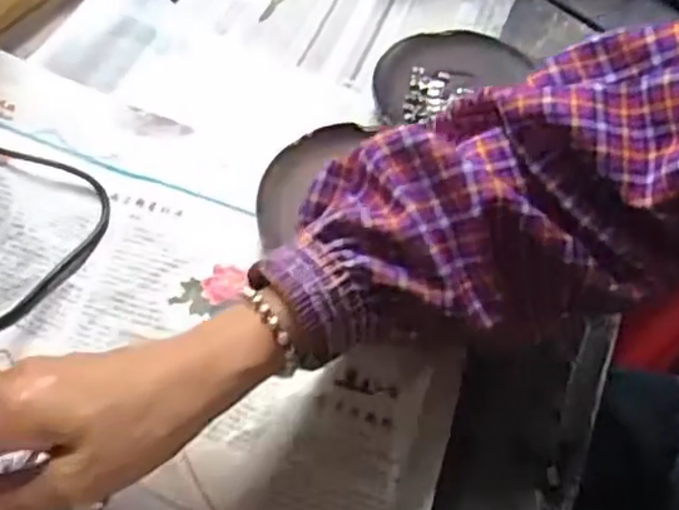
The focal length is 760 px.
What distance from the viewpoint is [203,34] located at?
53.6 centimetres

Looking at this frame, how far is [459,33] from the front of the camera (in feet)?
1.759

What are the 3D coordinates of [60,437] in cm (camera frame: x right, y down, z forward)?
(-10.7, 6.8, 30.1)

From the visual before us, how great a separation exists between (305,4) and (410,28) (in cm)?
8.5

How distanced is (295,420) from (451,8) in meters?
0.337

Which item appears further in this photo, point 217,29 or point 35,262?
point 217,29

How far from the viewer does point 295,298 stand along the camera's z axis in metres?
0.319

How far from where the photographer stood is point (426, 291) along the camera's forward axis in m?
0.324

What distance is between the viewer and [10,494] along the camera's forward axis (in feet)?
1.026

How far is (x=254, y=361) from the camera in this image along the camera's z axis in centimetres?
31.7

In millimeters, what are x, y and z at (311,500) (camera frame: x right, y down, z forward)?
(-14, 115, 384)

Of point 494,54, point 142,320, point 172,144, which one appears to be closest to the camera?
point 142,320

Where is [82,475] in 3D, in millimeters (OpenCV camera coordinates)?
(-97, 81, 299)

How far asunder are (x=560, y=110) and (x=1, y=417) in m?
0.253

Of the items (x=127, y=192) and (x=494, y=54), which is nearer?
(x=127, y=192)

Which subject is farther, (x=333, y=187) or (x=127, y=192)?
(x=127, y=192)

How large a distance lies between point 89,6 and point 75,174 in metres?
0.134

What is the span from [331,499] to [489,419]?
3.51 inches

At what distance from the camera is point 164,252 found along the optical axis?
440 millimetres

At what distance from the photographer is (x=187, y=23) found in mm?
540

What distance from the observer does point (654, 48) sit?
0.306 meters

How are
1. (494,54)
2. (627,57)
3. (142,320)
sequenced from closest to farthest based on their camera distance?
(627,57)
(142,320)
(494,54)

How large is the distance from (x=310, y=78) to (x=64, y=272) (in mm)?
206
